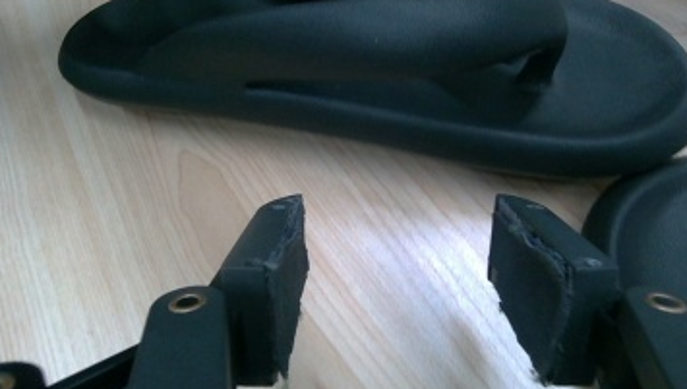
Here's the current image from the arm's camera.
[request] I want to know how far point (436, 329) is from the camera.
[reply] Roughly 141 mm.
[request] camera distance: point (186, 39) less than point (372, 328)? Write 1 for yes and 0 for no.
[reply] 0
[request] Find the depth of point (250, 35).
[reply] 161 mm or so.
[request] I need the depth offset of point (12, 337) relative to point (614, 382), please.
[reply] Point (12, 337) sits 106 mm further back.
